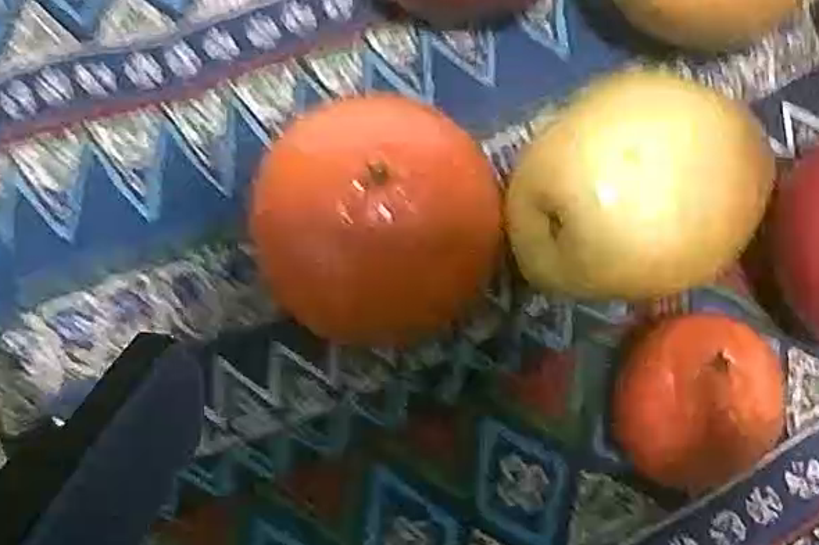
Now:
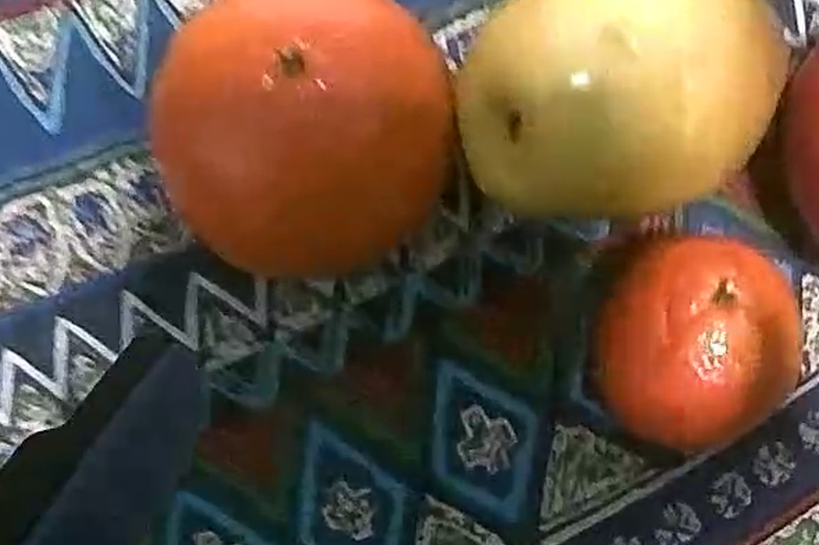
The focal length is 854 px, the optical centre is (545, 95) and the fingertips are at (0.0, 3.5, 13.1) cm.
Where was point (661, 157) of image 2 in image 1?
[671, 251]
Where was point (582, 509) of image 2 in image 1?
[603, 542]
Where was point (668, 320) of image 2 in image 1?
[676, 382]
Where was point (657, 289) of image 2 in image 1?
[665, 356]
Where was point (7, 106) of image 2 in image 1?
[109, 195]
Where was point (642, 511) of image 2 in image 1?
[652, 543]
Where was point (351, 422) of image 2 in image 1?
[411, 468]
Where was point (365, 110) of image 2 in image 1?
[431, 213]
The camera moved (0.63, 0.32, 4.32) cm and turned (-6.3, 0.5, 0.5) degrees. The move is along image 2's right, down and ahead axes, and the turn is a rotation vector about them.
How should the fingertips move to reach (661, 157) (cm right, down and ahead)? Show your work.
In image 1: (671, 251)
Lens distortion: small
Without the rotation = (671, 251) rotated by (6.3, -0.5, -0.5) degrees = (663, 154)
Shift in y = 154 − 157 = -3 px, too small to triangulate
Estimated depth ≈ 16.4 cm
Right of the camera = (x − centre x) × depth / focal length = (661 − 545) × 16.4 / 854 = 2.2 cm
Down from the camera = (y − centre y) × depth / focal length = (157 − 95) × 16.4 / 854 = 1.2 cm
Offset = (right, down, depth) − fingertips = (2.2, 1.2, 16.4) − (0.0, 3.5, 13.1) = (2.2, -2.3, 3.3) cm
Between the fingers? no
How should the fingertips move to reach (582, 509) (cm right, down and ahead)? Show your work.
In image 1: (603, 542)
Lens distortion: too large to triangulate
Estimated depth ≈ 18.1 cm
Right of the camera ≈ 0.8 cm
Down from the camera ≈ 9.6 cm
Offset = (right, down, depth) − fingertips = (0.8, 9.6, 18.1) − (0.0, 3.5, 13.1) = (0.8, 6.1, 5.0) cm
Between the fingers? no
